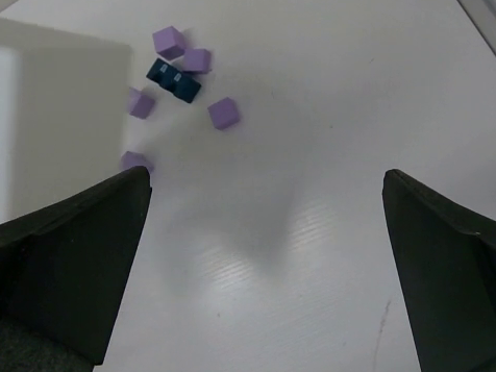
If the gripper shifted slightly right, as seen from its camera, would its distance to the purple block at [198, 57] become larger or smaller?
larger
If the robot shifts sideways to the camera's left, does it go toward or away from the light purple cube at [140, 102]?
toward
